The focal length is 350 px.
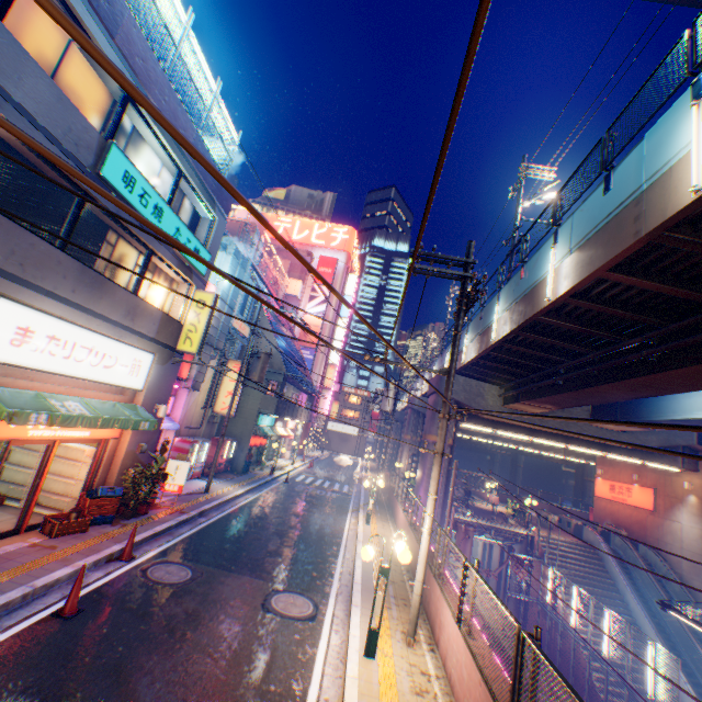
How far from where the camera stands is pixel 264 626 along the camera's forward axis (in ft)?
24.8

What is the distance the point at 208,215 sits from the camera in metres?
14.3

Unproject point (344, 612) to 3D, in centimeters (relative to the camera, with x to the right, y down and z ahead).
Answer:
(-15, 660, 886)

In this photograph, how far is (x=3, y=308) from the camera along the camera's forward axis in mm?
7180

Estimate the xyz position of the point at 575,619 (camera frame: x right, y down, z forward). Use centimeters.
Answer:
(1183, 1415, 1852)

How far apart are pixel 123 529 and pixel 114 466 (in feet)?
6.79

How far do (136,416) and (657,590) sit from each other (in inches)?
1169

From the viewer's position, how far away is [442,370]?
909 cm

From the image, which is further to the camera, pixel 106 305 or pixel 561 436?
pixel 561 436

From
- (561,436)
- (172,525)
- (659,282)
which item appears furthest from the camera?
(561,436)

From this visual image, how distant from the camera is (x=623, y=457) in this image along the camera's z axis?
78.0ft

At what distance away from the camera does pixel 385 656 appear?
23.3 ft

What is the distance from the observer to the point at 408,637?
7723 mm

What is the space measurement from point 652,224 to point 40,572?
14539 millimetres

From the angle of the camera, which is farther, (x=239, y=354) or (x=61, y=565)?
(x=239, y=354)

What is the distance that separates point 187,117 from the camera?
11273mm

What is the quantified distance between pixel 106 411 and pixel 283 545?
7391 millimetres

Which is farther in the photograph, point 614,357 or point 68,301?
point 614,357

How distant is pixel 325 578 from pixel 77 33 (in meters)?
12.4

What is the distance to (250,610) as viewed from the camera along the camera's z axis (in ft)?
26.5

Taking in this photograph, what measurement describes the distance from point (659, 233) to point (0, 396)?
45.3ft

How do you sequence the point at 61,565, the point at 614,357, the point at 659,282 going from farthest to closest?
the point at 614,357
the point at 659,282
the point at 61,565

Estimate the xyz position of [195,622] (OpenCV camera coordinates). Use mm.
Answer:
(-3189, 5577, 7211)
